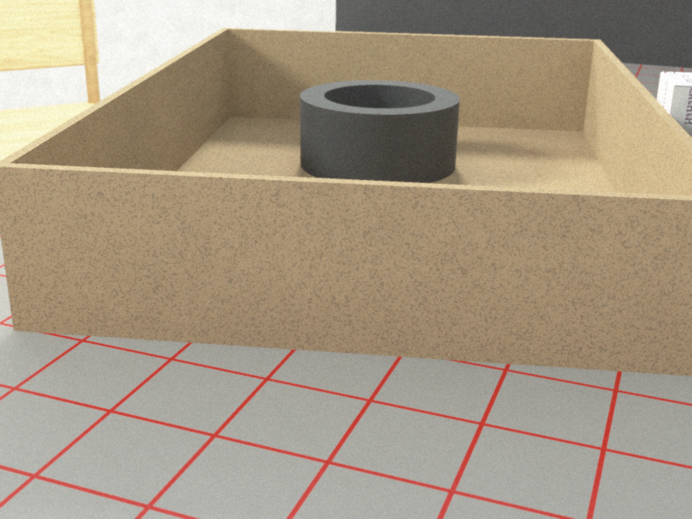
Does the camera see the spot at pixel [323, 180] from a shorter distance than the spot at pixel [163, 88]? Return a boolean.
true
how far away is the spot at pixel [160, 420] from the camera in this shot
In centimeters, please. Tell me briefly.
About 33.6 centimeters from the camera.
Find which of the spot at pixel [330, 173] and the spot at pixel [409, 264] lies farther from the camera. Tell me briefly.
The spot at pixel [330, 173], by depth.
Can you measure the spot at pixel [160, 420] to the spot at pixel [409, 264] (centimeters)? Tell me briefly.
They're about 11.5 centimeters apart.
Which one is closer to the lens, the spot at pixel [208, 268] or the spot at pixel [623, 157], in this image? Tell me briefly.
The nearer one is the spot at pixel [208, 268].
